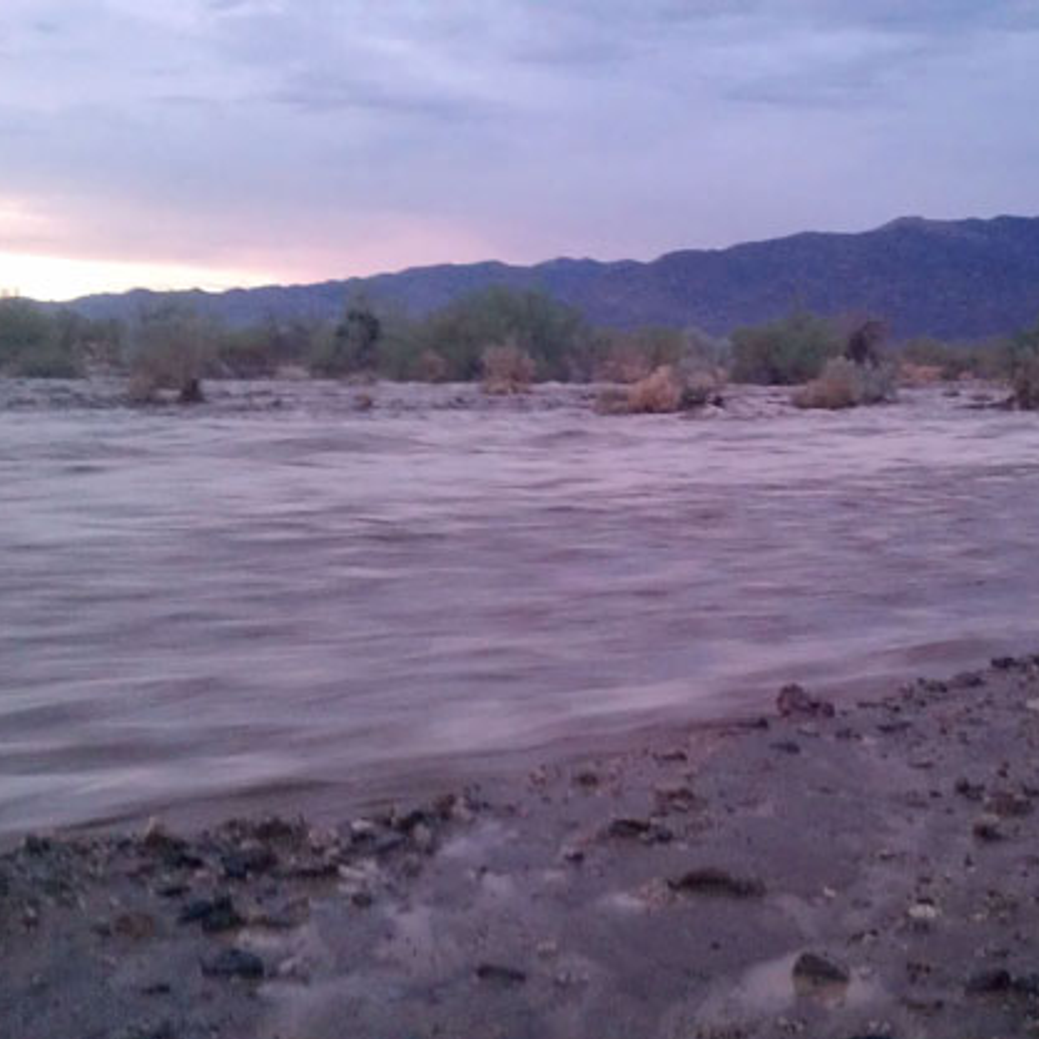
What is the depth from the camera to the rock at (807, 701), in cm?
995.3
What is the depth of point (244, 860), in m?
6.957
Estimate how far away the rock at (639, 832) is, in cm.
755.5
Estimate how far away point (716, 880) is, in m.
6.965
